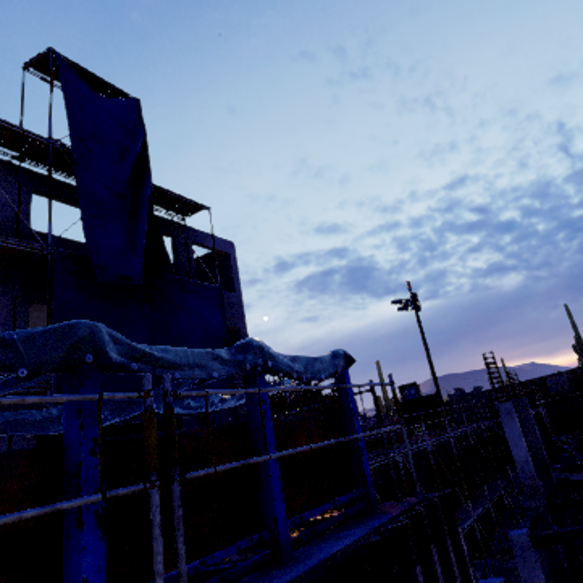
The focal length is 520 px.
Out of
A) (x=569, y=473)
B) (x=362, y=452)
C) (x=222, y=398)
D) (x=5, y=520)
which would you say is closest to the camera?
(x=5, y=520)

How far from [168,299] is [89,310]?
11.7 ft

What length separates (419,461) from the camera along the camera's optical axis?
91.4 feet

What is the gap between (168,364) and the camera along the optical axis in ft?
13.3

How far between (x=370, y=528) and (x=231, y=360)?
6.81ft

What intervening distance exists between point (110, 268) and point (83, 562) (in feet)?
50.3

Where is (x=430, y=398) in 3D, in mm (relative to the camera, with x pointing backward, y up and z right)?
(-43340, -8460, 11614)

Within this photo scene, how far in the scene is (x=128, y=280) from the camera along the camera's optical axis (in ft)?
59.3

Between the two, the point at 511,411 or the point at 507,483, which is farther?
the point at 507,483

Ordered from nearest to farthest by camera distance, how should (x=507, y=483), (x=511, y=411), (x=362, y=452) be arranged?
(x=362, y=452)
(x=511, y=411)
(x=507, y=483)

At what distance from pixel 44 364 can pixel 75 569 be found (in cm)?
110

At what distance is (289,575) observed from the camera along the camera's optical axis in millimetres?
4130

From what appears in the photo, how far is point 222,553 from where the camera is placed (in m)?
4.11

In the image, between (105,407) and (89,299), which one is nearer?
(105,407)

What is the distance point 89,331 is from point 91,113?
59.2 ft

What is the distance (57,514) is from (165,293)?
17.2m

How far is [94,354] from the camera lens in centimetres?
350

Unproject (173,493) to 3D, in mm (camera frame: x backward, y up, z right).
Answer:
(-3437, -1169, -678)

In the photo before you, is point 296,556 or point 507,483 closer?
point 296,556

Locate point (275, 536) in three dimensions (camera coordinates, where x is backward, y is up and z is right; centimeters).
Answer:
(-465, -195, -9)

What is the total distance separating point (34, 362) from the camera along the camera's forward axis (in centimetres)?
317

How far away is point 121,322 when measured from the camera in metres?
18.1

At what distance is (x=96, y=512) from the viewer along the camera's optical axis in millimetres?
3316
